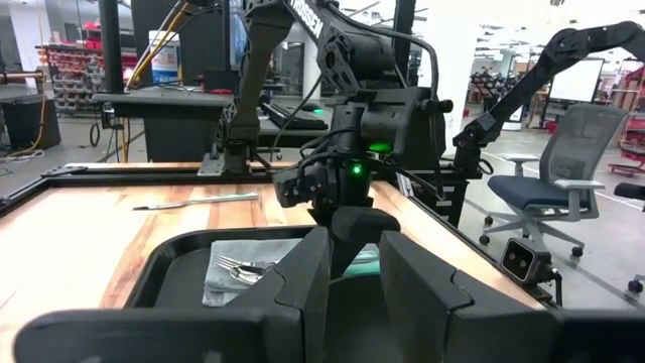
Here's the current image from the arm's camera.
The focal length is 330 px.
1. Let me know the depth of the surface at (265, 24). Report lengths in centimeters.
51.7 cm.
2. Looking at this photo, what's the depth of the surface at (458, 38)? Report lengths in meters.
3.653 m.
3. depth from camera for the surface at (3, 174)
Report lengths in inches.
104.8 in.
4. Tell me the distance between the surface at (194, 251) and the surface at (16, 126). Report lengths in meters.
4.127 m.
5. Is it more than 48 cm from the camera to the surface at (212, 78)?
Yes.
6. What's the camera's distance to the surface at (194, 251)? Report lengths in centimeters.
45.7 cm.
